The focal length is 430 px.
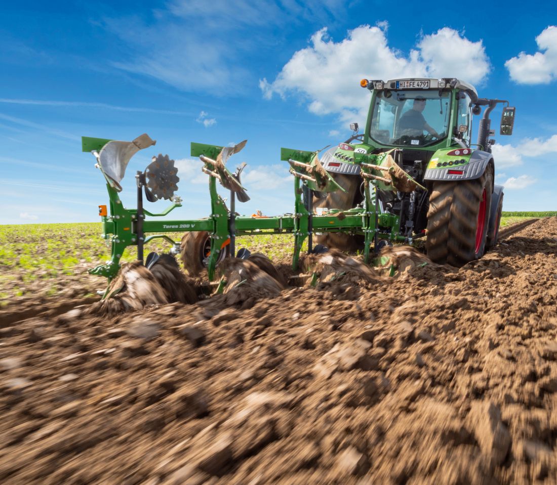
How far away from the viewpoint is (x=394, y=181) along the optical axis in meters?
5.21

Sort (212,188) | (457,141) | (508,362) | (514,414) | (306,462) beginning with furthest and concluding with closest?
(457,141) → (212,188) → (508,362) → (514,414) → (306,462)

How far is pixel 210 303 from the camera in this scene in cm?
328

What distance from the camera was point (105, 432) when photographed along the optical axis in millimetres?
1636

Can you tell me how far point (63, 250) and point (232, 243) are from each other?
4.46 meters

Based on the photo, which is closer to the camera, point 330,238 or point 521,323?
point 521,323

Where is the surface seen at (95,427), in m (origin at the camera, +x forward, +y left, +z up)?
(1.66, 0.71, -0.72)

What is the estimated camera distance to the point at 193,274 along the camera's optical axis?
4703 millimetres

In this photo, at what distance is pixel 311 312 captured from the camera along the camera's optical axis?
10.4 ft

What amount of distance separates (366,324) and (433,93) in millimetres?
5016

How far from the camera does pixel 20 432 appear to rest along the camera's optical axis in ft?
5.40

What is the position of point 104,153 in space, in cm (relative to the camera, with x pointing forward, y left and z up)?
(341, 139, 71)

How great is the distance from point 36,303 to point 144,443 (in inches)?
105

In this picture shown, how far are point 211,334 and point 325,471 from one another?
135 cm

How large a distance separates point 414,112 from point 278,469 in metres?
6.36

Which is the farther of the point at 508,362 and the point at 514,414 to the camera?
the point at 508,362

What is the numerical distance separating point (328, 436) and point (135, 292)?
2.07m

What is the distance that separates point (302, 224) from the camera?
4.86m

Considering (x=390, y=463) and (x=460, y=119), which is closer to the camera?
(x=390, y=463)

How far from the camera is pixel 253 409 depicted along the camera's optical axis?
1747mm

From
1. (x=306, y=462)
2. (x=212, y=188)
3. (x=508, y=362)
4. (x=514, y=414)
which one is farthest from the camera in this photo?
(x=212, y=188)

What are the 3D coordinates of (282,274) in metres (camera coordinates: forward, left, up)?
(4.54, -0.05, -0.34)

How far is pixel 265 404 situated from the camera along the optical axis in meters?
1.78
